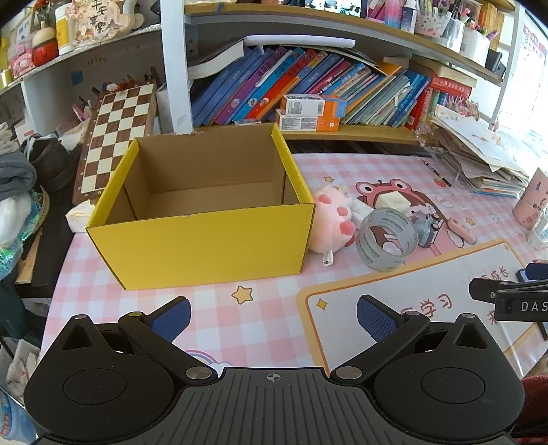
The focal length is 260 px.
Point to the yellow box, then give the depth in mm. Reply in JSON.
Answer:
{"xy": [202, 245], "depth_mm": 260}

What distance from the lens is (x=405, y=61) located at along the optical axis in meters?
0.559

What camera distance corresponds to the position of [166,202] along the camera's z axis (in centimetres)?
42.0

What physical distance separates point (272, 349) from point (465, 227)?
419mm

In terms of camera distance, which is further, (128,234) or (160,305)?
(160,305)

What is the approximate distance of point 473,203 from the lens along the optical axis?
1.597 feet

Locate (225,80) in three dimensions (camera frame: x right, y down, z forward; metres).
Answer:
(-0.112, -0.349, 0.489)

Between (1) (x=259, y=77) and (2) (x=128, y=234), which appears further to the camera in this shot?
(1) (x=259, y=77)

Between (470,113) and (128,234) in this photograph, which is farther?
(470,113)

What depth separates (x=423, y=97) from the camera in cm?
57.0

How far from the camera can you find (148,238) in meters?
0.238

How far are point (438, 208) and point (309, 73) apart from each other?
42.0 centimetres

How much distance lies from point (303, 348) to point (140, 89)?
0.578 meters

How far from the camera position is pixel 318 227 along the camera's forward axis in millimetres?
319

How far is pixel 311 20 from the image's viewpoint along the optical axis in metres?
0.434

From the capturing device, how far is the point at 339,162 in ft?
1.793

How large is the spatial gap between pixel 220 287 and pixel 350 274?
0.174 metres

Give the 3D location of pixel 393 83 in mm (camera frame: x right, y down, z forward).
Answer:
(319, -410, 543)
